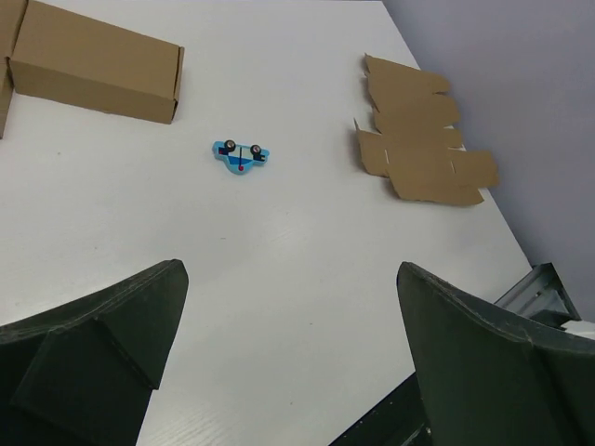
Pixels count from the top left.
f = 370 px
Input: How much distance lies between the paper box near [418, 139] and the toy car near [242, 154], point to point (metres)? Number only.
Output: 0.394
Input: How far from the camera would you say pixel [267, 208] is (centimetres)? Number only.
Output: 53.4
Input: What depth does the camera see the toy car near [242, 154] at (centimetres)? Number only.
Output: 52.1
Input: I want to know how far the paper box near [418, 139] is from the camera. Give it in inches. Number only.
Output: 29.0
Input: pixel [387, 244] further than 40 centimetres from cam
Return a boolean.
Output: True
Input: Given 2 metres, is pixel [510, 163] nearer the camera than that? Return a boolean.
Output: True
